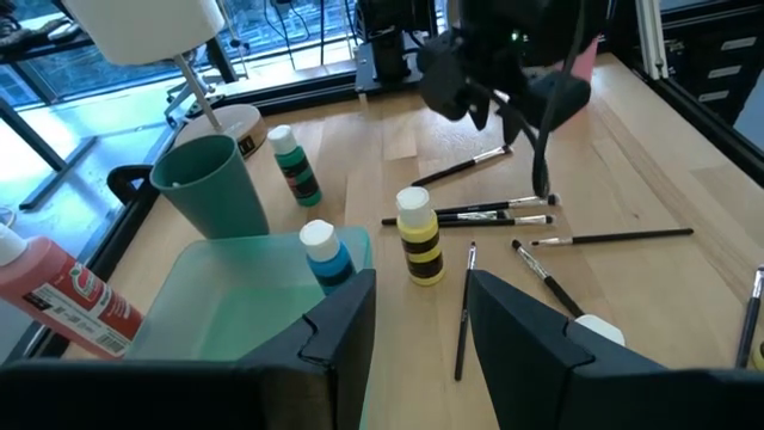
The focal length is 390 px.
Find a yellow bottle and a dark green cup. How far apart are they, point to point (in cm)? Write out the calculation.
Yellow bottle: at (418, 220), depth ≈ 31.0 cm
Dark green cup: at (213, 179), depth ≈ 35.0 cm
Gap in the image plane ≈ 18.7 cm
Depth gap = 35.0 - 31.0 = 4.0 cm
Total distance = √(gap in the image plane² + depth gap²) = √(18.7² + 4.0²) = 19.1 cm
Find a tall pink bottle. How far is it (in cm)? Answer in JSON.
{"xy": [51, 287], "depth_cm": 29.3}
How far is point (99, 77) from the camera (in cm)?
320.8
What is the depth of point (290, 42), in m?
3.012
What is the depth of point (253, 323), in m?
0.373
